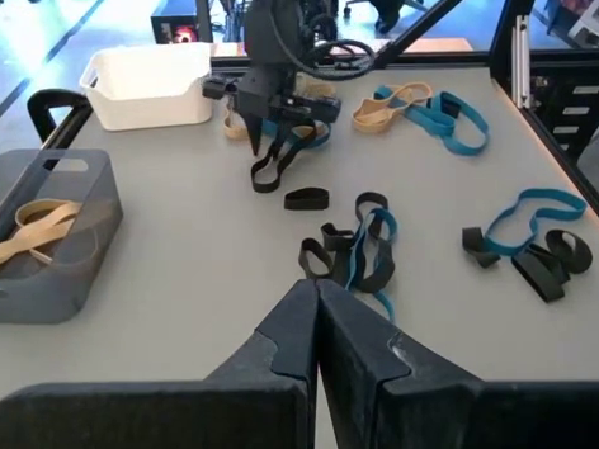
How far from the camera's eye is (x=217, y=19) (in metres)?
1.91

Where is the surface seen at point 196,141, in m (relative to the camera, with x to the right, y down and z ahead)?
(-0.158, -0.126, 0.618)

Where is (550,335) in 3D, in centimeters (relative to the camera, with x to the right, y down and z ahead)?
(23.0, 10.2, 38.7)

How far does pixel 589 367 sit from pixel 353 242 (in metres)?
0.23

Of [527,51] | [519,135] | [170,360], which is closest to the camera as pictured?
[170,360]

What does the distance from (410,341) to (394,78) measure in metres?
0.76

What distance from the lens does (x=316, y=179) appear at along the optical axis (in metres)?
0.55

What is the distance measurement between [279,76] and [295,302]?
42.4 centimetres

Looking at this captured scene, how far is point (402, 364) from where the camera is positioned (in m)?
0.06

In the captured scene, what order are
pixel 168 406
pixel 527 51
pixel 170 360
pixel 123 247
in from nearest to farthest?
1. pixel 168 406
2. pixel 170 360
3. pixel 123 247
4. pixel 527 51

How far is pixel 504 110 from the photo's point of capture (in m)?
0.67

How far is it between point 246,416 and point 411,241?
45.4 centimetres

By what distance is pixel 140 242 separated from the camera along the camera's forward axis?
469 mm

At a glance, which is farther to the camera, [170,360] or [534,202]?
[534,202]

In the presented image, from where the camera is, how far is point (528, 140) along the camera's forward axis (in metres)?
0.61

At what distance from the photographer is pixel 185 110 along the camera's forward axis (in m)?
0.63

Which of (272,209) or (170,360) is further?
(272,209)

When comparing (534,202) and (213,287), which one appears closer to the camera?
(213,287)

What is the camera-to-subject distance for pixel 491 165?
1.872 ft

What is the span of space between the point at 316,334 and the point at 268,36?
40.9 centimetres

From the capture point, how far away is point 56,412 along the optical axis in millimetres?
35

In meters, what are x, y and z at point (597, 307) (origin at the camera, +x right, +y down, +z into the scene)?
(0.286, 0.080, 0.408)

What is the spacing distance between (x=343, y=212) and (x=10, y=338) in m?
0.38
